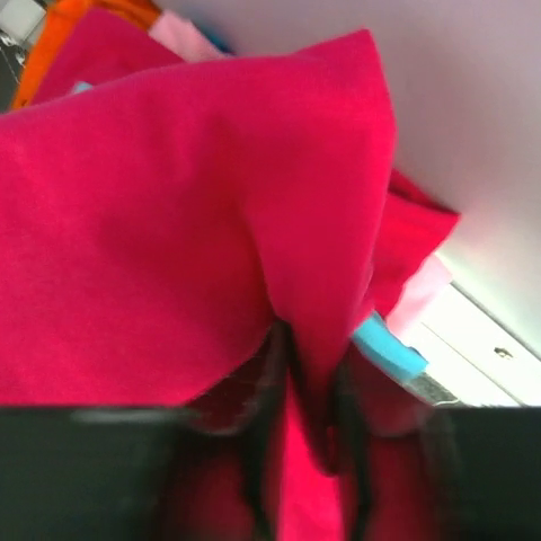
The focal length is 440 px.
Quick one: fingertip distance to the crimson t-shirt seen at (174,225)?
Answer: The fingertips are 2.2 inches from the crimson t-shirt seen at (174,225).
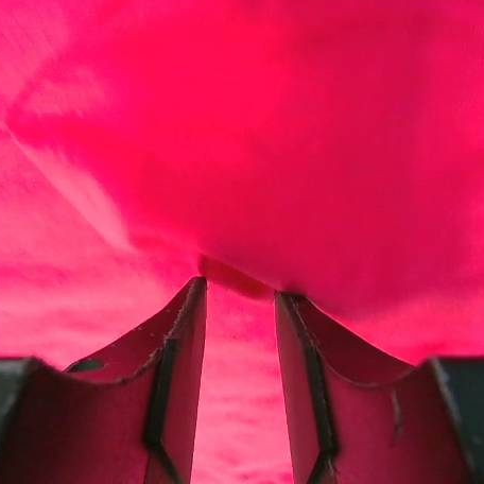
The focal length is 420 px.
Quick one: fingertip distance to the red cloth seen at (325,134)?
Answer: The fingertips are 2.4 inches from the red cloth seen at (325,134).
